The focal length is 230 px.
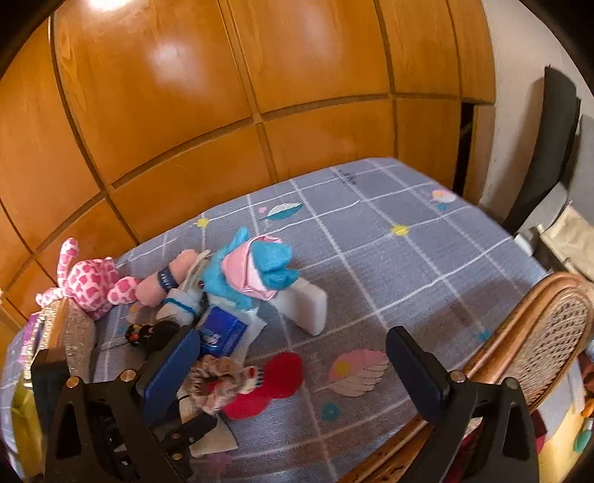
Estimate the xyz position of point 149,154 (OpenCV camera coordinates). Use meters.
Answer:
(-0.309, -0.228, 0.385)

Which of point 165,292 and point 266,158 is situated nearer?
point 165,292

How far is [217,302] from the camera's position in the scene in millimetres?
269

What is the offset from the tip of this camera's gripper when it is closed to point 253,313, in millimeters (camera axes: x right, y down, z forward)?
(-48, 29, 139)

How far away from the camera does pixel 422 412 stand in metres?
0.061

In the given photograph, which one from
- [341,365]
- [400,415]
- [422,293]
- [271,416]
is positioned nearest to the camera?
[400,415]

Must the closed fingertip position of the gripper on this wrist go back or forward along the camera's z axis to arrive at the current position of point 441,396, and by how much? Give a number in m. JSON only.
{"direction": "back", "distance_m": 0.076}

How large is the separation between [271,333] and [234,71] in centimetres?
48.8

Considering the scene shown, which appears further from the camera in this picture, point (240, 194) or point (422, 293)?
point (240, 194)

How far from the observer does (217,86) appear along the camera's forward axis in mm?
351

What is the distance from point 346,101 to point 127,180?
55.8 cm

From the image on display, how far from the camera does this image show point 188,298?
0.274 m

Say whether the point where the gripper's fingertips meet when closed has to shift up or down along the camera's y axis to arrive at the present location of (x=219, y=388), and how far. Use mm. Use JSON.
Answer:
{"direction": "down", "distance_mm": 69}

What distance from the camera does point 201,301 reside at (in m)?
0.296

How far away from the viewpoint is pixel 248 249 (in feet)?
0.730

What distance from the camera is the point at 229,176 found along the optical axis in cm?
49.1

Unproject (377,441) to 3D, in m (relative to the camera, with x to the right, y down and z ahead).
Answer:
(0.075, 0.161, 0.144)

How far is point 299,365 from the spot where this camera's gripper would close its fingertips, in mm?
113

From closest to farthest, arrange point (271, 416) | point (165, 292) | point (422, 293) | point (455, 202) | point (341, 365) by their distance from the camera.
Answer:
point (271, 416), point (341, 365), point (422, 293), point (165, 292), point (455, 202)

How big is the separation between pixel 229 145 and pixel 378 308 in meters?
0.438

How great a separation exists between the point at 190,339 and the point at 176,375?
19 mm

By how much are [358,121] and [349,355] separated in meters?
0.549

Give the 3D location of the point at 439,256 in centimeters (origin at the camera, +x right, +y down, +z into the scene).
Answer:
(20.8, -0.4, 27.6)

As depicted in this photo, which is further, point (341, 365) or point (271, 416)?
point (341, 365)

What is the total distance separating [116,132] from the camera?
0.318m

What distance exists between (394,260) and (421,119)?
56.8 cm

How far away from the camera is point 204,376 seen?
0.584ft
